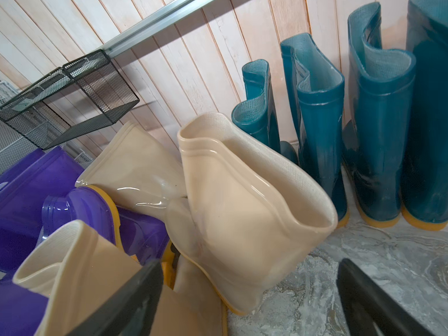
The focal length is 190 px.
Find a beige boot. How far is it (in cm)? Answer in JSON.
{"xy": [135, 170], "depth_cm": 41.7}
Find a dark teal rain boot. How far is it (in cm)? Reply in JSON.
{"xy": [382, 69], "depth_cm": 16.4}
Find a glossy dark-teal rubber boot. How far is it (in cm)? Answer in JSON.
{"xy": [315, 81], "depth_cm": 19.4}
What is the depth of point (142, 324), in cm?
7.1
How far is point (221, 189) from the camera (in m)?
0.197
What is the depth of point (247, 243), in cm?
19.8
